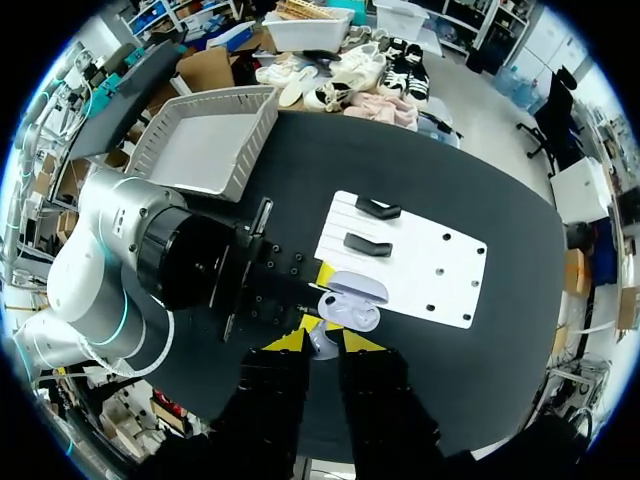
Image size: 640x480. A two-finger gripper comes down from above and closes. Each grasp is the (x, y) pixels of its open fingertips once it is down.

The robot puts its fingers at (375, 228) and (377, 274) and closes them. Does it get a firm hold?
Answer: No

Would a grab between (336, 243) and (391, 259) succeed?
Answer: Yes

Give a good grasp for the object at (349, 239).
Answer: [[340, 235], [390, 258]]

